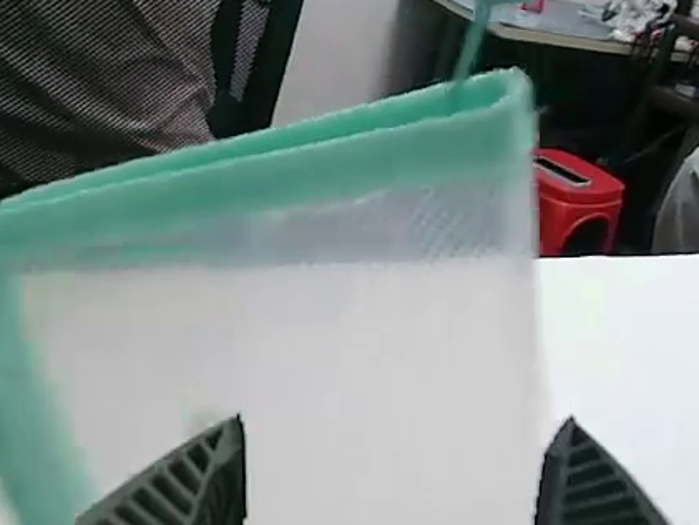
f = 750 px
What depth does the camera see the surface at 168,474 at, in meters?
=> Somewhere near 0.108 m.
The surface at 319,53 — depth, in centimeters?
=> It's about 229.7 cm away.
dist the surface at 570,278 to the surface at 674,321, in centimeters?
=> My estimate is 8.6 cm.
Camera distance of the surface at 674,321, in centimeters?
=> 62.1 cm.
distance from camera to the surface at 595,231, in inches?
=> Around 70.2 in.
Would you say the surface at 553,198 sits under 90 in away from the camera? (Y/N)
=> Y
